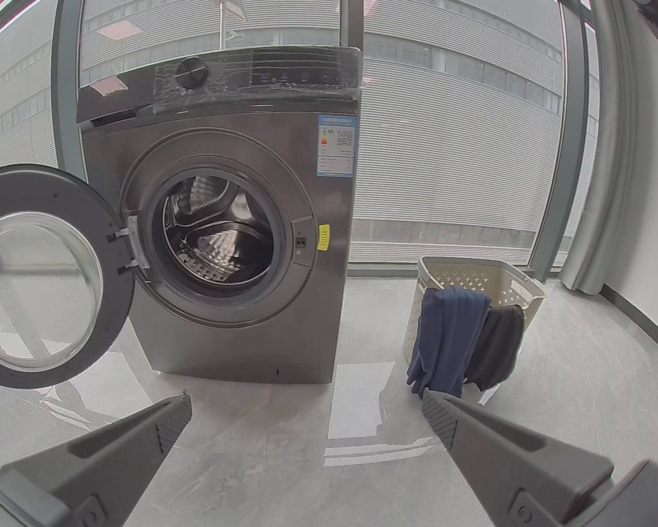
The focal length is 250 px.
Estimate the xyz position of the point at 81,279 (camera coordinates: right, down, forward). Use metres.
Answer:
(-0.446, 0.026, 0.318)

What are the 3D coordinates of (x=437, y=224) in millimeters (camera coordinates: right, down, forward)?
(638, -228, 1407)

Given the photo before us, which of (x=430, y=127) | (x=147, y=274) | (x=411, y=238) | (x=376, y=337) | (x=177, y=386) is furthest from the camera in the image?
(x=411, y=238)

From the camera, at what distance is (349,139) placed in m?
0.426

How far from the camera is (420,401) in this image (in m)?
0.682

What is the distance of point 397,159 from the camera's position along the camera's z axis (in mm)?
1217

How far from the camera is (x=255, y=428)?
0.567 m

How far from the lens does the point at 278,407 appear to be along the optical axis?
0.636 m

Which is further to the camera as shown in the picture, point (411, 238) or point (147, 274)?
point (411, 238)

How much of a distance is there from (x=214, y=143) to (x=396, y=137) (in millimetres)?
1027

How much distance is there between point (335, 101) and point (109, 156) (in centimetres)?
47.1

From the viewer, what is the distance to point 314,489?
440 mm

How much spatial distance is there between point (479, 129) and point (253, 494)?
178.8 cm

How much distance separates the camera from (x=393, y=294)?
4.092 ft

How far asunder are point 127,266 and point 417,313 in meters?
0.811

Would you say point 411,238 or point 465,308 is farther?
point 411,238

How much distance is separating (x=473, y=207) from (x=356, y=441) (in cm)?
139.8

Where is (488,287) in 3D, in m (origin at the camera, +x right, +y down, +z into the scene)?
(0.598, 0.084, 0.849)

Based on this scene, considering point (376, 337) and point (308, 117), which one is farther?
point (376, 337)

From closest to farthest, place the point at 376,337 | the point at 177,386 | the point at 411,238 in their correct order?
1. the point at 177,386
2. the point at 376,337
3. the point at 411,238

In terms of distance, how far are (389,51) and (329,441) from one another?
5.148 ft

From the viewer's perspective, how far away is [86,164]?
0.374m

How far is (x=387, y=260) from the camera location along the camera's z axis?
1.467 m
